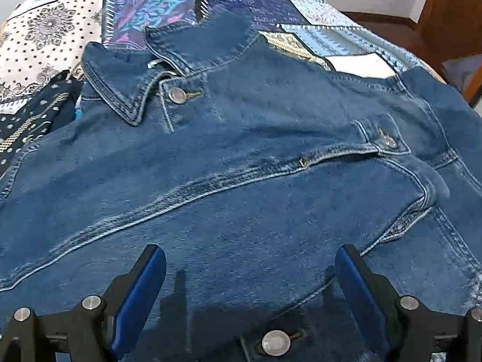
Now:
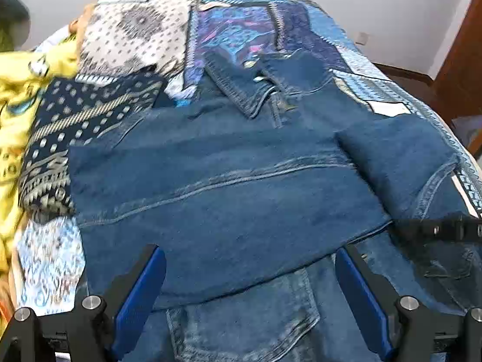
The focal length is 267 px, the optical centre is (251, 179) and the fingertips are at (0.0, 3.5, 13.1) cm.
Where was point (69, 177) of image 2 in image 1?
out of view
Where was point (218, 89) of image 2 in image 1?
[97, 94]
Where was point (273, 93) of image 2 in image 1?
[163, 81]
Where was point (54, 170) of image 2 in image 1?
out of view
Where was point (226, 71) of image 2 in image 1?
[103, 69]
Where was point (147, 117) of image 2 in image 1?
[29, 153]
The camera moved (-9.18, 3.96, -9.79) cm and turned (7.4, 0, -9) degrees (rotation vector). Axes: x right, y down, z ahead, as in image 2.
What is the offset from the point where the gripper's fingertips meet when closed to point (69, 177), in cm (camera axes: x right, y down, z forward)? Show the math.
In image 1: out of view, so can't triangulate
Depth by eye ≈ 24.1 cm
Right of the camera ≈ -19.8 cm
Down from the camera ≈ -0.3 cm
Offset = (right, down, depth) − fingertips = (-19.8, -0.3, 24.1) − (0.0, 3.5, 13.1) = (-19.8, -3.8, 11.0) cm
Between the fingers? no
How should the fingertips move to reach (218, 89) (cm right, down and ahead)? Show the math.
In image 1: (97, 94)
Lens distortion: too large to triangulate
Depth by eye ≈ 31.9 cm
Right of the camera ≈ -4.2 cm
Down from the camera ≈ -11.3 cm
Offset = (right, down, depth) − fingertips = (-4.2, -11.3, 31.9) − (0.0, 3.5, 13.1) = (-4.2, -14.8, 18.8) cm
Between the fingers? no
